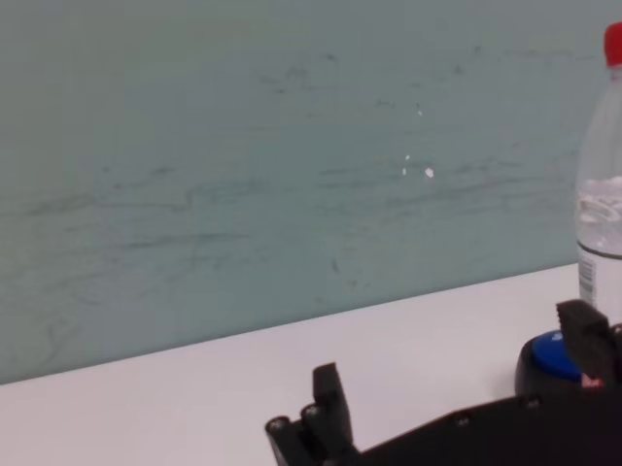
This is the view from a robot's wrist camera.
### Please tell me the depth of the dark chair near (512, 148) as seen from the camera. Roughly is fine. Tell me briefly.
I can't answer that: there isn't a dark chair in the photo.

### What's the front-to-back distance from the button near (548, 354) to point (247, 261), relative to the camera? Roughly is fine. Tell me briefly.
18 cm, approximately.

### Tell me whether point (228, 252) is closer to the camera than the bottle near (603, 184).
No.

